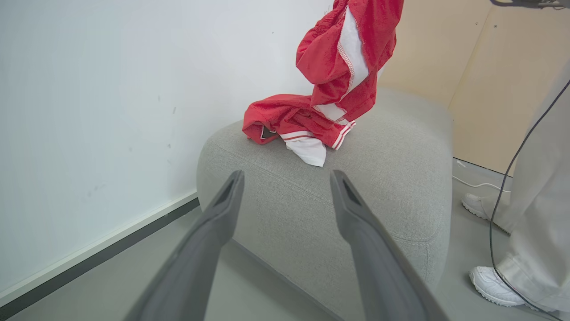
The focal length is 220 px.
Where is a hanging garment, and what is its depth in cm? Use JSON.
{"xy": [329, 58], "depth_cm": 30.2}
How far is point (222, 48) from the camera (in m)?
0.59
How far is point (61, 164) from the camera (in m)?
0.39
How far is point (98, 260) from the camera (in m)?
0.51
